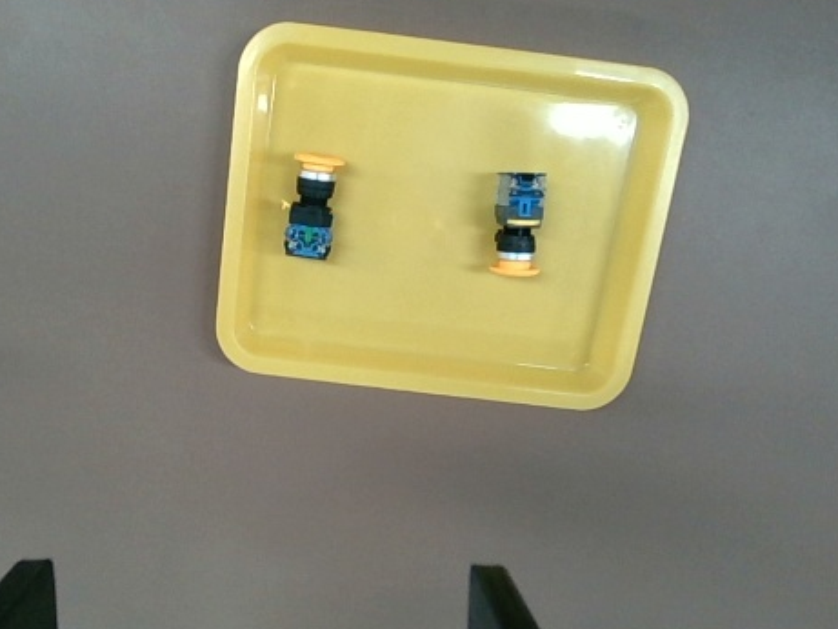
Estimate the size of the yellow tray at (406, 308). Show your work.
Physical span ≈ 32.9 cm
Edge pixels: (229, 191), (658, 245)
Span in pixels = √((658 − 229)² + (245 − 191)²) = 432 px
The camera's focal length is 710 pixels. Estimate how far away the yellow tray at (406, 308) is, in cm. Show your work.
Distance = focal length × physical span / span in pixels = 710 × 32.9 / 432 = 54.1 cm
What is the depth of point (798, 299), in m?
0.568
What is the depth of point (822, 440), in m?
0.594
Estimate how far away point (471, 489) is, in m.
0.608
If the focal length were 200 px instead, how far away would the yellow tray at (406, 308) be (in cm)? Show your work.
Distance = focal length × physical span / span in pixels = 200 × 32.9 / 432 = 15.2 cm
